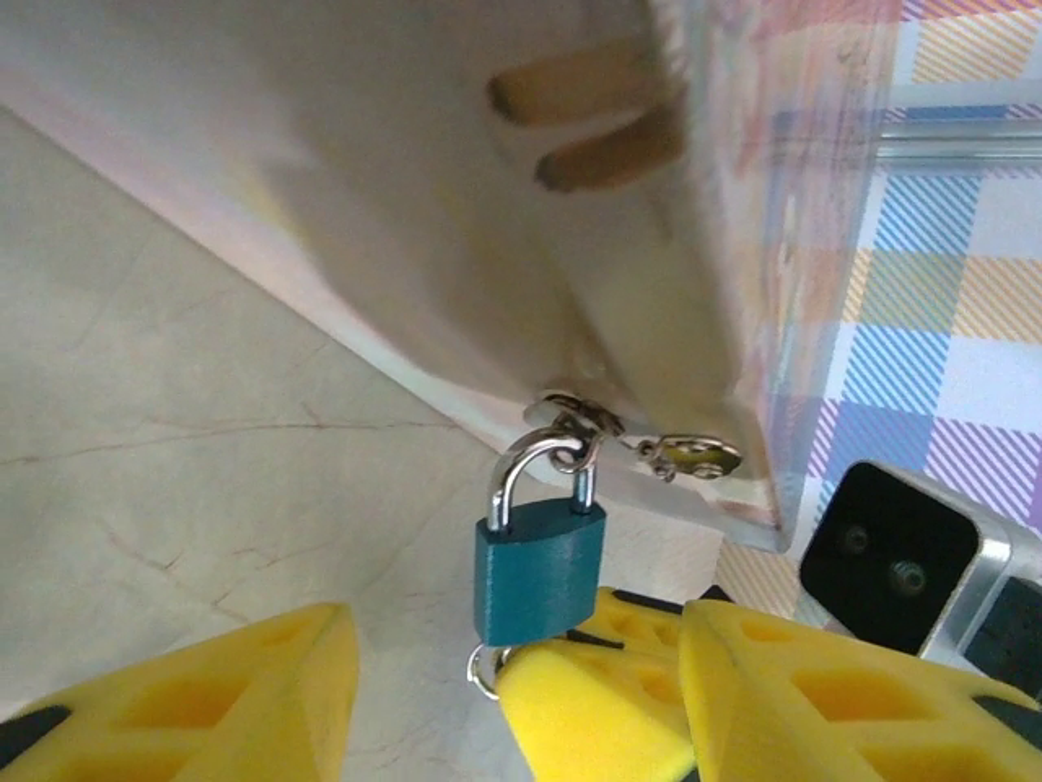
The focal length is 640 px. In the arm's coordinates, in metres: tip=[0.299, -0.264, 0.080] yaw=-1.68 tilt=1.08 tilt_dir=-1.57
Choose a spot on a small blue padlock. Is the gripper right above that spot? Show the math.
Small blue padlock: at (541, 571)
Where the gripper would land: (231, 530)
Offset right in the image ≈ 0.021 m
Offset up in the image ≈ -0.005 m
Image right, in the arm's axes = (cos(yaw), sin(yaw)) = (cos(-1.68), sin(-1.68)) = (-0.109, -0.994)
Image up, in the arm's axes = (-sin(yaw), cos(yaw)) = (0.994, -0.109)
Move = offset right × image right + offset up × image up = 0.021 × (-0.109, -0.994) + (-0.005) × (0.994, -0.109) = (-0.007, -0.020) m
Target = tip + move = (0.299, -0.264) + (-0.007, -0.020) = (0.292, -0.284) m
Distance to move = √((-0.007)² + (-0.020)²) = 0.021 m
Lined up (within 0.02 m)? 0.021 ≥ 0.02, so no
